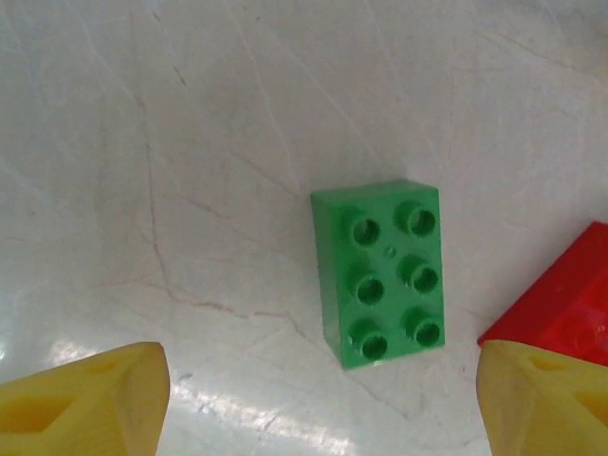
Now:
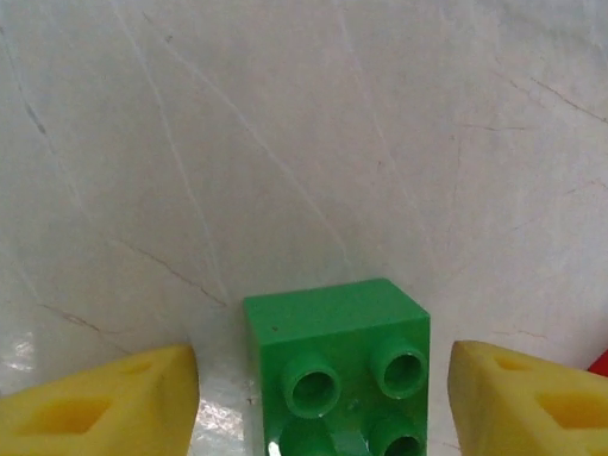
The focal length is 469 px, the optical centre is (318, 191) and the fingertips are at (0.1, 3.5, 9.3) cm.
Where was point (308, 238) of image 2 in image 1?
[352, 150]
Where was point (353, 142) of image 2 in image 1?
[379, 83]
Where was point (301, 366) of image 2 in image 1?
[357, 218]
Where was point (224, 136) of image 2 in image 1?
[294, 82]
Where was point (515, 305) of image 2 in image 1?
[503, 202]
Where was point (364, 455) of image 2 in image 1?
[400, 285]
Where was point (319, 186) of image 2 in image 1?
[357, 114]
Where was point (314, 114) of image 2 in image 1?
[352, 65]
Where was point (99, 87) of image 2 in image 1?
[216, 53]
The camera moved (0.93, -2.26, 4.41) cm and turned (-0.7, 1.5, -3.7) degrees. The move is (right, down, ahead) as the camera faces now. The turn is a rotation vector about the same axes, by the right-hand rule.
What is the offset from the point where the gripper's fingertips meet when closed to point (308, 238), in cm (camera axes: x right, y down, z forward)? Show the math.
Match in image 1: (352, 150)
Lens distortion: small
Without the rotation = (352, 150) rotated by (0.7, -1.5, 3.7) degrees = (342, 146)
Disparity in y = 146 - 238 = -92 px
Pixels from centre = 146 - 191 = -45 px
Depth = (focal length * move down - pixels from centre * move ahead) / disparity = (469 * (-2.26) - (-45) * 4.41) / (-92) = (-1059.94 - (-198.45)) / (-92) = -861.49 / (-92) = 9.4 cm
Right of the camera = (x - centre x) * depth / focal length = (308 - 318) * 9.4 / 469 = -0.2 cm
Down from the camera = (y - centre y) * depth / focal length = (238 - 191) * 9.4 / 469 = 0.9 cm
From the fingertips = (right, down, depth) - fingertips = (-0.2, 0.9, 9.4) - (0.1, 3.5, 9.3) = (-0.3, -2.6, 0.1) cm
If I closed now, would that point be between the fingertips? no
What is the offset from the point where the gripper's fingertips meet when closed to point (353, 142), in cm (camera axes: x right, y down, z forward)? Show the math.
Match in image 1: (379, 83)
Lens distortion: small
Without the rotation = (379, 83) rotated by (0.7, -1.5, 3.7) degrees = (374, 81)
Disparity in y = 81 - 142 = -61 px
Pixels from centre = 81 - 191 = -110 px
Depth = (focal length * move down - pixels from centre * move ahead) / disparity = (469 * (-2.26) - (-110) * 4.41) / (-61) = (-1059.94 - (-485.1)) / (-61) = -574.84 / (-61) = 9.4 cm
Right of the camera = (x - centre x) * depth / focal length = (353 - 318) * 9.4 / 469 = 0.7 cm
Down from the camera = (y - centre y) * depth / focal length = (142 - 191) * 9.4 / 469 = -1.0 cm
From the fingertips = (right, down, depth) - fingertips = (0.7, -1.0, 9.4) - (0.1, 3.5, 9.3) = (0.6, -4.5, 0.1) cm
If I closed now, would that point be between the fingertips? no
